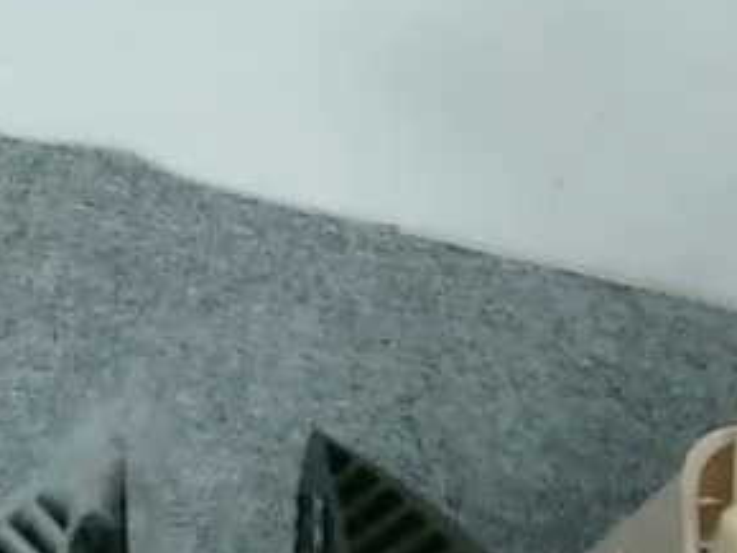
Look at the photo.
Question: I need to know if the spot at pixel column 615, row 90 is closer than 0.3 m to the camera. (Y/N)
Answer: N

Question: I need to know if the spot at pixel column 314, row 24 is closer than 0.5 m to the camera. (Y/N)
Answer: Y

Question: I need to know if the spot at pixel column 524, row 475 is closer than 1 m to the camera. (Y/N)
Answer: Y

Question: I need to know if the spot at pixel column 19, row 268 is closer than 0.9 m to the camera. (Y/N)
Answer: Y

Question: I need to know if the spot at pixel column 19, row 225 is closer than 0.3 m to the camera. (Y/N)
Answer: N

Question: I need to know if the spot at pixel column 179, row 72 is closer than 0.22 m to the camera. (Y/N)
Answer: N

